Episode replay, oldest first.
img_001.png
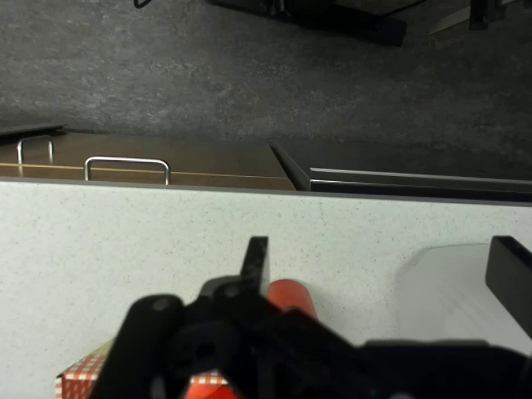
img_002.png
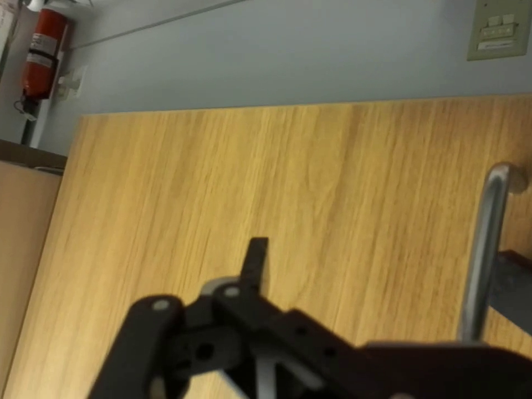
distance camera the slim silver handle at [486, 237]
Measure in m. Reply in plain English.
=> Along the camera's viewing axis, the slim silver handle at [486, 237] is 0.15 meters out.
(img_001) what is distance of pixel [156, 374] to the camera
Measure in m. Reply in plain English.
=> Pixel [156, 374] sits 0.09 meters from the camera.
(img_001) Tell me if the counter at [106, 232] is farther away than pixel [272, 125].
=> no
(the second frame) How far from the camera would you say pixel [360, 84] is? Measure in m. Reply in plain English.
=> The camera is separated from pixel [360, 84] by 0.70 meters.
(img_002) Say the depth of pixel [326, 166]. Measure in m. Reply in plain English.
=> Pixel [326, 166] is at a depth of 0.22 meters.
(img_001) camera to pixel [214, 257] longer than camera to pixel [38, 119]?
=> no
